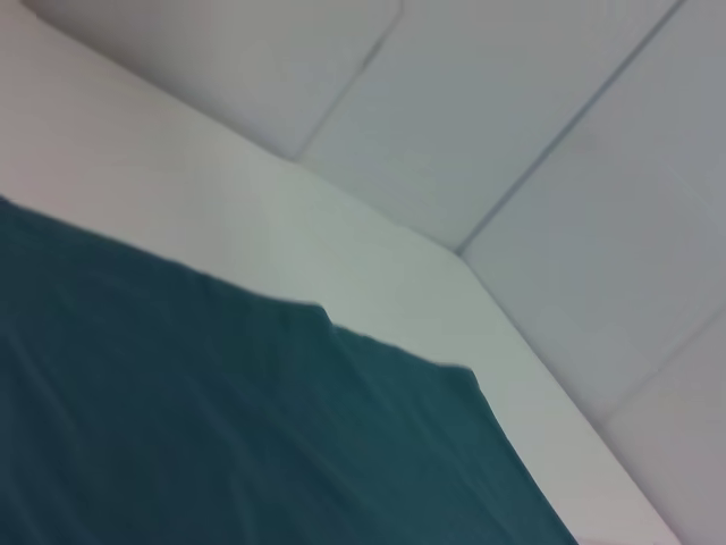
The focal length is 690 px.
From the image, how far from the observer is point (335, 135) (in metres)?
0.97

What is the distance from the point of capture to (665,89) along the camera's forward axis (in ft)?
3.42

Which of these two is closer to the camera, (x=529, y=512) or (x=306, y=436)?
(x=306, y=436)

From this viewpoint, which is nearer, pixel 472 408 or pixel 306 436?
pixel 306 436

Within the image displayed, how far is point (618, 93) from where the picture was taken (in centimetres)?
109.5

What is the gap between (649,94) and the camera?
3.469 feet

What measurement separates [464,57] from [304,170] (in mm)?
276

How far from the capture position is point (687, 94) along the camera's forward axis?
1.01 metres

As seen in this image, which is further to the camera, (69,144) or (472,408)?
(472,408)

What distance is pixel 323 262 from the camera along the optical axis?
748 millimetres

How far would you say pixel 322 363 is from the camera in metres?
0.56

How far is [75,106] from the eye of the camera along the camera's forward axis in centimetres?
63.2

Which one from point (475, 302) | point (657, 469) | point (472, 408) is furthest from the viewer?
point (475, 302)

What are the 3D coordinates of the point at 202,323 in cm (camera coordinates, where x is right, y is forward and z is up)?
(-10.7, 48.5, -3.2)

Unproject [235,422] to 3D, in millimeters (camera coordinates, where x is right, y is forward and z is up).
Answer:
(-74, 427, -90)

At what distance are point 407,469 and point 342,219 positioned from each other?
18.20 inches

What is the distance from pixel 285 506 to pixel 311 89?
2.107 feet

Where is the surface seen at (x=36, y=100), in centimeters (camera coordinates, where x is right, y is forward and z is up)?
(-26.9, 58.9, 14.9)

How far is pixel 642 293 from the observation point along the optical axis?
981mm

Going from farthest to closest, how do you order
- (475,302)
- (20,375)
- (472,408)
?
(475,302)
(472,408)
(20,375)

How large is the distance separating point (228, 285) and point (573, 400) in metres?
0.64

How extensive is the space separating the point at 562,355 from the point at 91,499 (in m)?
0.84

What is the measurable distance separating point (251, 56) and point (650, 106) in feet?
1.98
